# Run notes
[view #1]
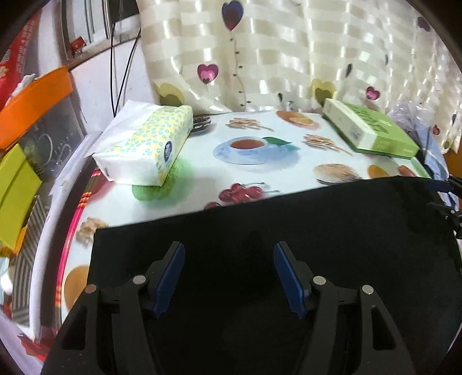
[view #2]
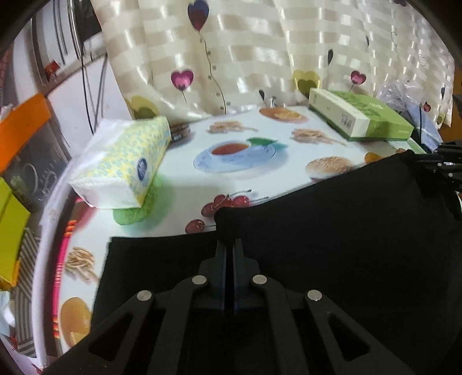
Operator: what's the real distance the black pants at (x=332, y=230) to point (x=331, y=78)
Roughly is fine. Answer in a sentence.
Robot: I'd say 41cm.
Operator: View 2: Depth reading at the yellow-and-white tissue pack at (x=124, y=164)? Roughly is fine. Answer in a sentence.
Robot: Its depth is about 15cm.
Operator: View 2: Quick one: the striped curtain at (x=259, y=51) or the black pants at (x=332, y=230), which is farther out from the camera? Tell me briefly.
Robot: the striped curtain
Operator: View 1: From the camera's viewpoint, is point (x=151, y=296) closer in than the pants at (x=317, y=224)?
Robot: yes
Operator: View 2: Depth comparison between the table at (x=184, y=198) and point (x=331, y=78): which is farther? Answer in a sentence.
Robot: That's point (x=331, y=78).
